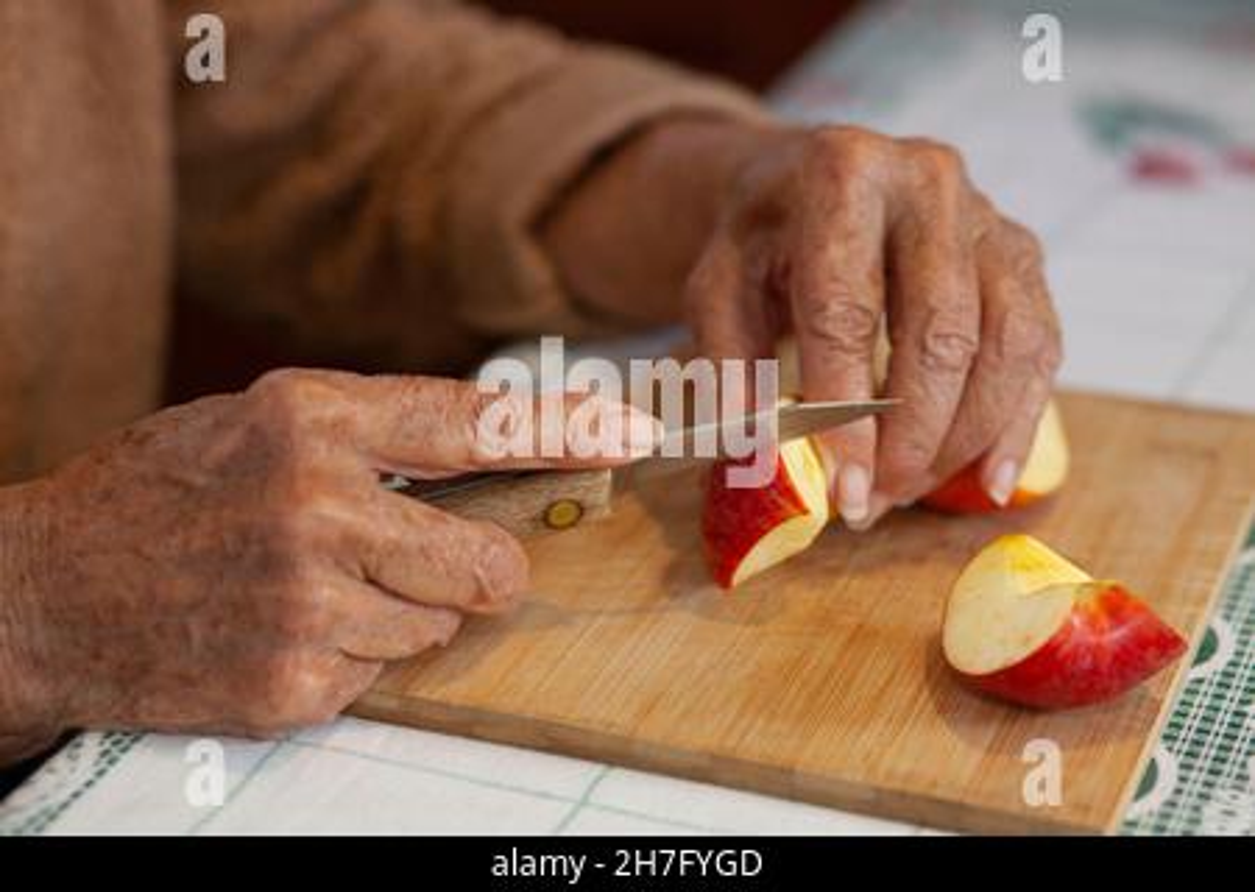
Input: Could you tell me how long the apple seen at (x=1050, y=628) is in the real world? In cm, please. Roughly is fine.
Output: 6
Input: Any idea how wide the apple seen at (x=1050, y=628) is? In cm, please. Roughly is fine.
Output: 4
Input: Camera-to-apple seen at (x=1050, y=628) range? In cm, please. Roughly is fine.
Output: 82
